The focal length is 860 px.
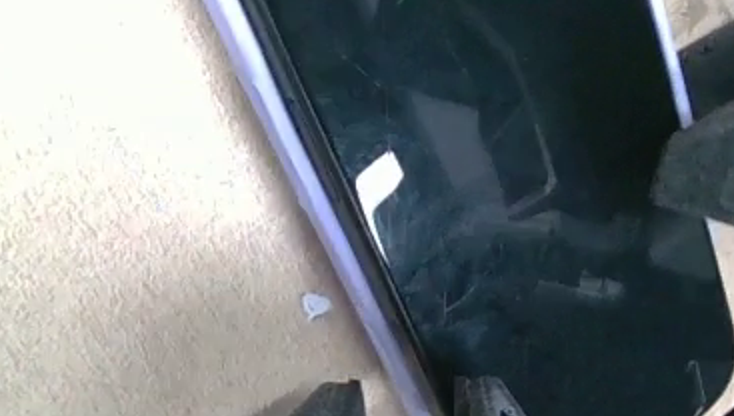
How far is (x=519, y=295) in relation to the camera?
16.1 cm

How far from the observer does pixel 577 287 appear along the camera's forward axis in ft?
0.55

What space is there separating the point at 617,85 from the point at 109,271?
0.313ft

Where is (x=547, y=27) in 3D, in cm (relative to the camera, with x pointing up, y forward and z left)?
(3.1, 14.9, -3.2)

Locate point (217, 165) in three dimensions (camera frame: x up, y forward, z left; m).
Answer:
(0.007, 0.140, 0.023)

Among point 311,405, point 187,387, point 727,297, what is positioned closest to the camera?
point 311,405

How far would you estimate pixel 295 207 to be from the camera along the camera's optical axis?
0.485 ft

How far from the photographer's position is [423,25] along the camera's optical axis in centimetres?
13.9

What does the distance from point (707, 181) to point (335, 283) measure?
0.219 feet

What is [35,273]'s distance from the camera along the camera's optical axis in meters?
0.13

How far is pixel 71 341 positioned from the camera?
0.14 m

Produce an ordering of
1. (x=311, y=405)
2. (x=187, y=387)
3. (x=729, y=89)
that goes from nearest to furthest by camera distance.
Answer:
(x=311, y=405)
(x=187, y=387)
(x=729, y=89)

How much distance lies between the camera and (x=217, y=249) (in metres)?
0.14

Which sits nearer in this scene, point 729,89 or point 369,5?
point 369,5

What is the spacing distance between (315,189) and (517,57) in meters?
0.04

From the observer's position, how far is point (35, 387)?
0.14 meters

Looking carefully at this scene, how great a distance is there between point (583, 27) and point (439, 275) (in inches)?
2.02

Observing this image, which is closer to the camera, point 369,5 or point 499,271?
point 369,5

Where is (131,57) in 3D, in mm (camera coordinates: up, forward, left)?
(22, 131, 34)

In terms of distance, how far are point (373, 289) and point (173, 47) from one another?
0.05 metres

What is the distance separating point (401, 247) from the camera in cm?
14.6

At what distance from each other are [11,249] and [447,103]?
70mm
